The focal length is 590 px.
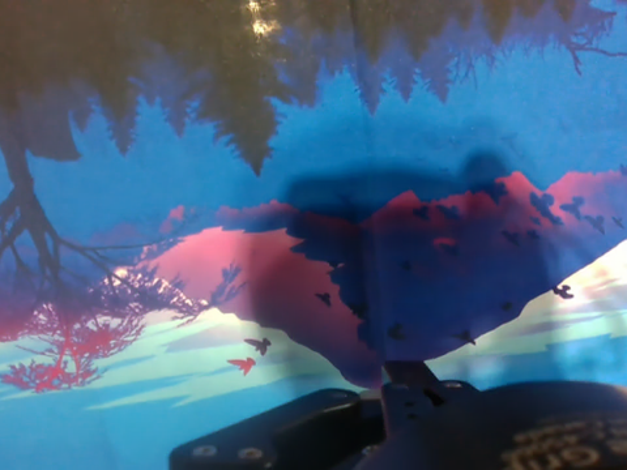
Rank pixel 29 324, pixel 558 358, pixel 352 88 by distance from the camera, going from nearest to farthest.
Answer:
1. pixel 352 88
2. pixel 29 324
3. pixel 558 358

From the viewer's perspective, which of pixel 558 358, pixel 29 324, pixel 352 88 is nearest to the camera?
pixel 352 88

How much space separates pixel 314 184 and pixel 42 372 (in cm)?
24.4

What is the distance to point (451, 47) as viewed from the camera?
1.293 ft

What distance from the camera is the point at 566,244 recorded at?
1.420 ft

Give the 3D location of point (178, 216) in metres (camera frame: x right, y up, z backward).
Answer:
(-0.094, 0.013, -0.411)

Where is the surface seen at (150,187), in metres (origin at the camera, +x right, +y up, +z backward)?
(-0.112, 0.033, -0.405)

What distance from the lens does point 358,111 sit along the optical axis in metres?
0.400

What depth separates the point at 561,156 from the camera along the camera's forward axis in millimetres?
416

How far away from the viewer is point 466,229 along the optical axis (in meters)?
0.425

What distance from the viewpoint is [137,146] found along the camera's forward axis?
0.399 metres

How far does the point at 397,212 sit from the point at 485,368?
5.63 inches

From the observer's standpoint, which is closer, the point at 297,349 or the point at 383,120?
the point at 383,120

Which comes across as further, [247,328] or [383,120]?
[247,328]

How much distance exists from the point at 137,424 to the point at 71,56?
26.9 centimetres

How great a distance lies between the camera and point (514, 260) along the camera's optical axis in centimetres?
43.4

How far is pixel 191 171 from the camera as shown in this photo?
40.4 centimetres

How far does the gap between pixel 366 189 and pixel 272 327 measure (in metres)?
0.122

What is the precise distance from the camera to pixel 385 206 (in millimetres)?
418

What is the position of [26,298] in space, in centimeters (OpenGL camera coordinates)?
(-20.4, -4.5, -42.0)

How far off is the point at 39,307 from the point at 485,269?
0.323 m

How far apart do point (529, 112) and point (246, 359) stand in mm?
268

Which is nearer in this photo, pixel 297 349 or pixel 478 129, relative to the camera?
pixel 478 129
